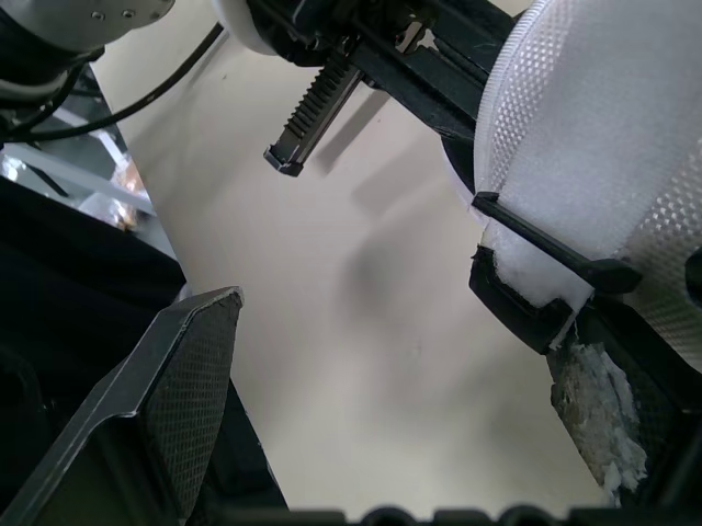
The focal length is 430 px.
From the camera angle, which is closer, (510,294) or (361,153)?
(510,294)

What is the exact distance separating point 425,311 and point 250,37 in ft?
0.35

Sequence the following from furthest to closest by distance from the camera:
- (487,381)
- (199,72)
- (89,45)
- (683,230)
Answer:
1. (199,72)
2. (89,45)
3. (487,381)
4. (683,230)

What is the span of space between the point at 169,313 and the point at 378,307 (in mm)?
98

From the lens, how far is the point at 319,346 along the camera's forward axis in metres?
0.17

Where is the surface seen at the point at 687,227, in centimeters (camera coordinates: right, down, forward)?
(4.9, -0.6, 6.1)

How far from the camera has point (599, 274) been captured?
0.07 meters

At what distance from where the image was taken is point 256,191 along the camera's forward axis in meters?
0.23

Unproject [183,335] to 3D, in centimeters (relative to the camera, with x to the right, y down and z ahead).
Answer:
(-2.8, 1.1, 7.1)

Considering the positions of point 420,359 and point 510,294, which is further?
point 420,359

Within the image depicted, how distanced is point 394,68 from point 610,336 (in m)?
0.08

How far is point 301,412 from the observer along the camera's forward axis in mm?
171

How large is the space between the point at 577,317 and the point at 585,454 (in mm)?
25

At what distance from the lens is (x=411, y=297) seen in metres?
0.16

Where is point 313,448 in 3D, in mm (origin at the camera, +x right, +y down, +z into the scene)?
(-15, 69, 163)

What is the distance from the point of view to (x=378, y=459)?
0.15m

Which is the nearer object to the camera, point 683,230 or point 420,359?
point 683,230

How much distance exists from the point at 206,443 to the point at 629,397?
0.07m

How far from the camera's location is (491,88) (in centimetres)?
8.2

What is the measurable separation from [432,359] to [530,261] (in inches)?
3.02

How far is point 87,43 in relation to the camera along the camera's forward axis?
184 mm

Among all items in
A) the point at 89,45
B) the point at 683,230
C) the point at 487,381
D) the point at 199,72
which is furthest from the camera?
the point at 199,72

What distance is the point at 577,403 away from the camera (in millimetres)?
77
